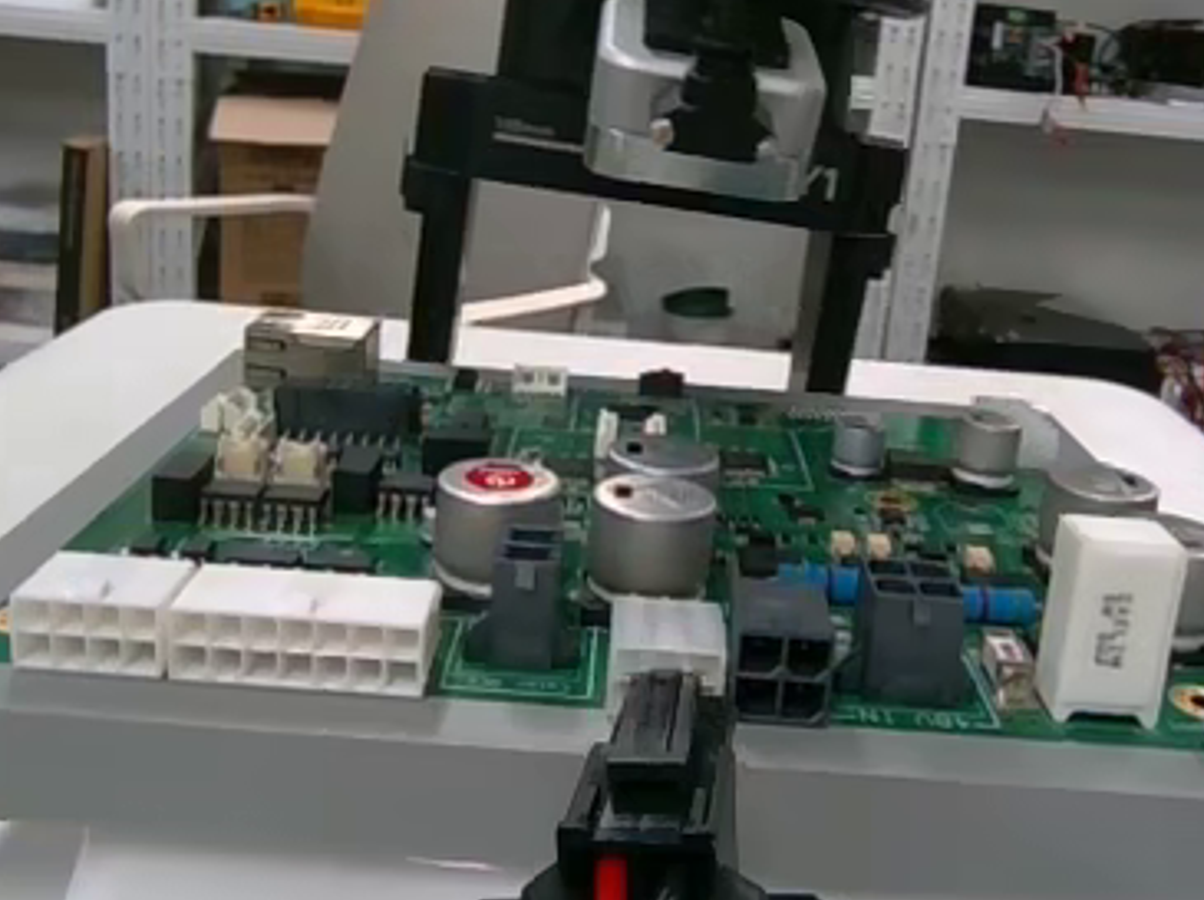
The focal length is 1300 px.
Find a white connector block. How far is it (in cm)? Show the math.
Position in the image: (74, 611)
Edges: (10, 607), (162, 618)
Size in pixels = √((162 - 10)² + (618 - 607)²) = 152 px
Actual size ≈ 1.8 cm
Depth = focal length × actual size / size in pixels = 1300 × 1.8 / 152 = 15.4 cm
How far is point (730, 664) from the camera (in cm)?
16.1
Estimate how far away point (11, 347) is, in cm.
242.4
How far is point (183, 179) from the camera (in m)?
2.344
